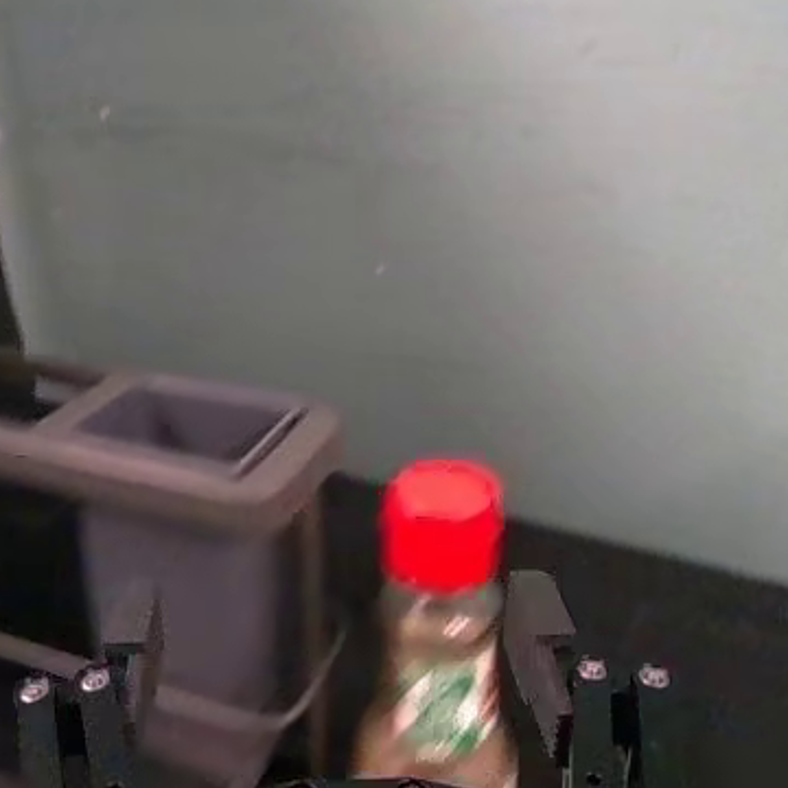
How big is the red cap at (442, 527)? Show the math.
Actual size ~ 3.6 cm
Edge pixels: (442, 460), (442, 592)
Apparent size = 592 - 460 = 132 px
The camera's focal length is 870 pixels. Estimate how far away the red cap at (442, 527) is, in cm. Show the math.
Distance = focal length * actual size / apparent size = 870 * 3.6 / 132 = 23.7 cm
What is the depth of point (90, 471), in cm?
25.5
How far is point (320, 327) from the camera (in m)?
0.876
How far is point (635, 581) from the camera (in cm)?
44.1
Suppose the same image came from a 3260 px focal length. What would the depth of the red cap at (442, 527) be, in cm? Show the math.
Distance = focal length * actual size / apparent size = 3260 * 3.6 / 132 = 88.9 cm
